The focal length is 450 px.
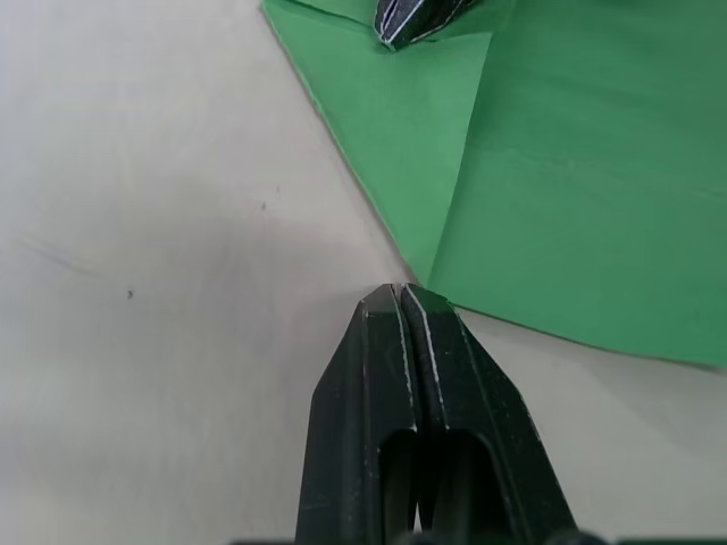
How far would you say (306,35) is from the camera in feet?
0.397

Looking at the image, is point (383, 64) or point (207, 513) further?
point (383, 64)

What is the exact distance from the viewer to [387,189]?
0.359 feet

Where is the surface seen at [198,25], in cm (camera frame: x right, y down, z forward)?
(-4.6, -6.9, 12.4)

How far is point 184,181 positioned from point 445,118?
67 millimetres

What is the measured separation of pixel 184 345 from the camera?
3.85 inches

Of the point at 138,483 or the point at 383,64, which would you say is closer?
the point at 138,483

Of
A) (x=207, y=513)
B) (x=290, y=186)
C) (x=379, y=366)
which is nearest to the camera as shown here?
(x=379, y=366)

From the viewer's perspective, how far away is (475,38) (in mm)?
117

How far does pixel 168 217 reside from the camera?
0.107 metres

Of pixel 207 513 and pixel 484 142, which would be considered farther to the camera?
pixel 484 142

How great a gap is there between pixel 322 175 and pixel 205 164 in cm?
3.0

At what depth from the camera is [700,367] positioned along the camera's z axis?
3.93 inches

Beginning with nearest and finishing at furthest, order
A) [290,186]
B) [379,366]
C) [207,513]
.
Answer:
[379,366] → [207,513] → [290,186]

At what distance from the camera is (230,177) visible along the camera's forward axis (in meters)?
0.111

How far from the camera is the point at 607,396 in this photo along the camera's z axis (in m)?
0.098

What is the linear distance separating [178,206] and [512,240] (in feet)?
0.262

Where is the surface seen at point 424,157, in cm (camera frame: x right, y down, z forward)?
(1.5, -2.8, 11.0)

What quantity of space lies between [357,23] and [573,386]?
108mm

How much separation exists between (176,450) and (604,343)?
3.75 inches

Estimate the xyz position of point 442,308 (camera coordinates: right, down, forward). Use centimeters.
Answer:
(1.4, 0.6, 7.8)

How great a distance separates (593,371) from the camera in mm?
99
